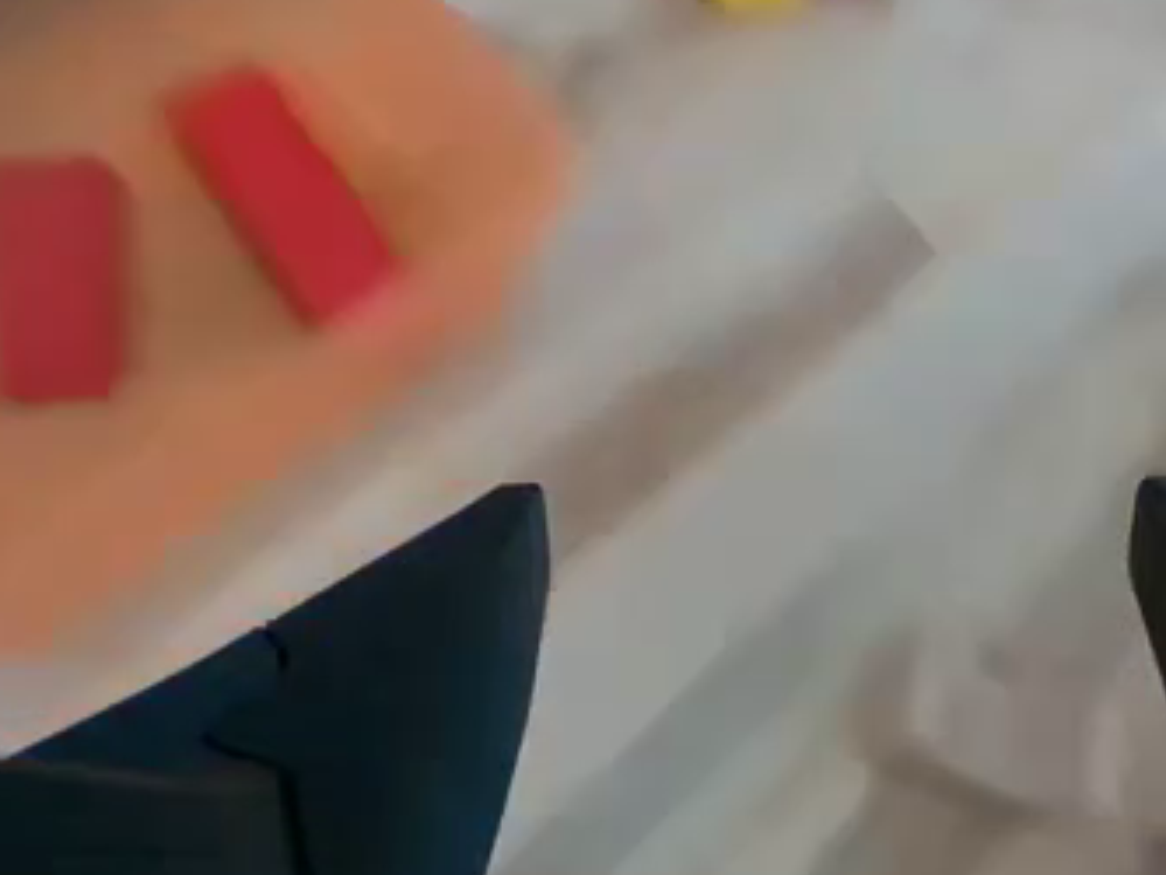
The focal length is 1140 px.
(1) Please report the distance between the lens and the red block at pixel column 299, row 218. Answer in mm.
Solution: 306 millimetres
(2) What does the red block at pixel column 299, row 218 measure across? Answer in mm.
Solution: 30 millimetres
